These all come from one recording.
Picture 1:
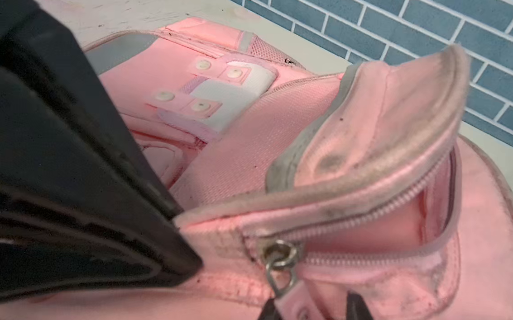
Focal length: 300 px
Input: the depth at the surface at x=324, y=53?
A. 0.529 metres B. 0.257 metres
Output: A
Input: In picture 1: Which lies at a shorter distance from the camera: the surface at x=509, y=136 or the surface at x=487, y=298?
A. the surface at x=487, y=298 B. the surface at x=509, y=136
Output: A
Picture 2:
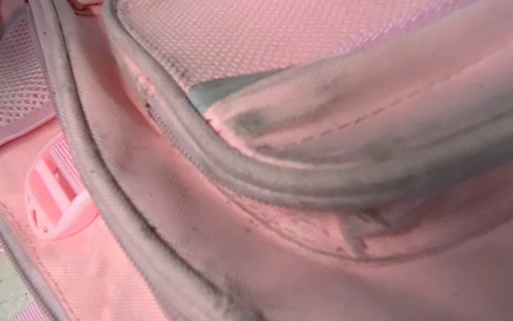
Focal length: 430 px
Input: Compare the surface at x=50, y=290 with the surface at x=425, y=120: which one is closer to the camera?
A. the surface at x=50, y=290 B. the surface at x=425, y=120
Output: B
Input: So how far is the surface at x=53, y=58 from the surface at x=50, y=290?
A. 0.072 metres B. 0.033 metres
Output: A
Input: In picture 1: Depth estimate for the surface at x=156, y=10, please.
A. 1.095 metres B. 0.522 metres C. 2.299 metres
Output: B
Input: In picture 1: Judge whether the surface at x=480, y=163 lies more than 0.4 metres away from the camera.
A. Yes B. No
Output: B
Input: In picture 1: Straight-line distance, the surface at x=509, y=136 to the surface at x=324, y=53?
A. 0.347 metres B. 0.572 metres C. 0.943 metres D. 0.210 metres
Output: A
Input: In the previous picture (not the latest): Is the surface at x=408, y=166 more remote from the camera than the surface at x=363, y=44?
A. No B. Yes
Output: A
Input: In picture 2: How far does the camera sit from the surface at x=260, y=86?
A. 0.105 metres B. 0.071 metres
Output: A
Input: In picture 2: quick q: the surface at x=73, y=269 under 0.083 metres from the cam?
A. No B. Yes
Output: A
